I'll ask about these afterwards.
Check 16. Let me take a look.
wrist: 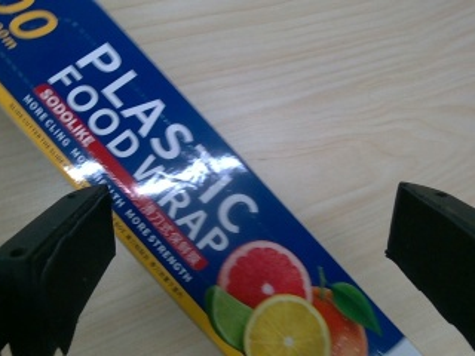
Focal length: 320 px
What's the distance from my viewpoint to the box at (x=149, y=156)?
11.9 cm
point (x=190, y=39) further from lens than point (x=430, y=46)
Nope
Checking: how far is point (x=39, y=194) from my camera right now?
15.0 cm
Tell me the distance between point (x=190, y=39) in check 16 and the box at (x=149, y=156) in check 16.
9.4 cm
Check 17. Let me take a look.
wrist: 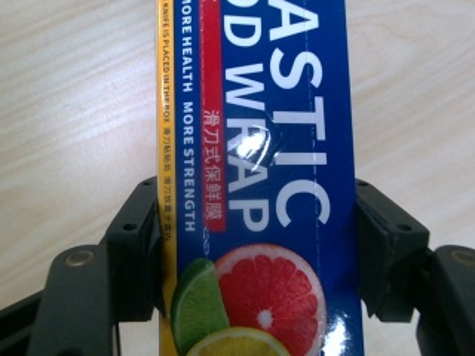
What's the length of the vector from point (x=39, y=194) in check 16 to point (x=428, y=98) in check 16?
23.0 cm
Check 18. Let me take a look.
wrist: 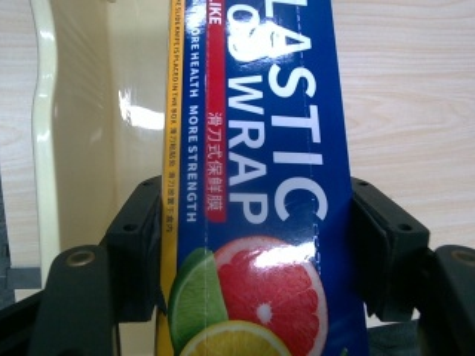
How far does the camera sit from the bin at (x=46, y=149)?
15.8 cm
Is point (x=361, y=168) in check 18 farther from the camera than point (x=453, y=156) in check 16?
Yep
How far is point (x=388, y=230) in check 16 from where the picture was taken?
18.5 cm
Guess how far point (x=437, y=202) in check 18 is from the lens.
39.7 cm
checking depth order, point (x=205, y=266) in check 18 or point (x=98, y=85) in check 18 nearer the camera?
Point (x=205, y=266) in check 18
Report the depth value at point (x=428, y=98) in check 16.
20.7 cm
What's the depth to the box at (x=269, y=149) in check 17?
8.9 cm
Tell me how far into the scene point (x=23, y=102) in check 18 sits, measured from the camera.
29.1 cm
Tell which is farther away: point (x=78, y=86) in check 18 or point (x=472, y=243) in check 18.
Point (x=472, y=243) in check 18
